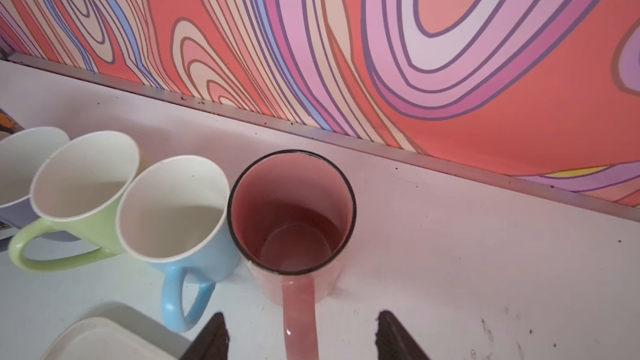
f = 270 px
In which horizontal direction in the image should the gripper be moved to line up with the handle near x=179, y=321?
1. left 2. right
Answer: 1
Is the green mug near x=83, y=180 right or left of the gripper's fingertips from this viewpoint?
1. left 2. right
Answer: 1
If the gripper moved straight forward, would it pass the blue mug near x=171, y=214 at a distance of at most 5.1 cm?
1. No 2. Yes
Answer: 1
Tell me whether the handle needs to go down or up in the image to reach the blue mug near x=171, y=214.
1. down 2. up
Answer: 2
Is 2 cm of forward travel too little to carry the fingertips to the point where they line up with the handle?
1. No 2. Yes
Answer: 2
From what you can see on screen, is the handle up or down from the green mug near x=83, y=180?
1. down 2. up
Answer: 1
